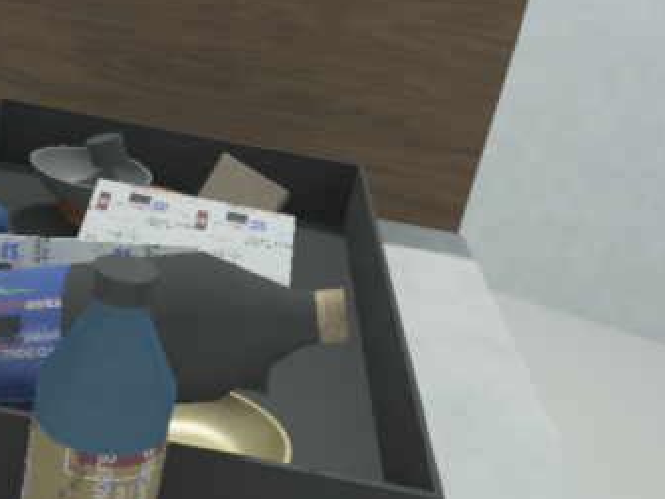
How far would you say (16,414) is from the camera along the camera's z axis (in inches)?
21.12

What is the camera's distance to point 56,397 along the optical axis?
447mm

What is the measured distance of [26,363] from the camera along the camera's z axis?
0.552 metres

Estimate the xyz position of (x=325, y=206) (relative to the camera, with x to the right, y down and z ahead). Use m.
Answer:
(-0.009, -0.046, 1.133)

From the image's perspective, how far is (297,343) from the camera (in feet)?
1.915

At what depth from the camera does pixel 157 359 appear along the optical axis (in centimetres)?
46.2

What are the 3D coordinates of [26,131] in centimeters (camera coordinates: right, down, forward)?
(-33.0, -12.9, 108.3)

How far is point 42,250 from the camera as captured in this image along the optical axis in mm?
695

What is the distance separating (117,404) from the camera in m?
0.446

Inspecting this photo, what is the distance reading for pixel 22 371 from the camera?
1.816ft

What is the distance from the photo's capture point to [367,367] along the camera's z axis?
0.841 m

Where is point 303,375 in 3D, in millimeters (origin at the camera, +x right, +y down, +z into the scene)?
(-23, 98, 809)
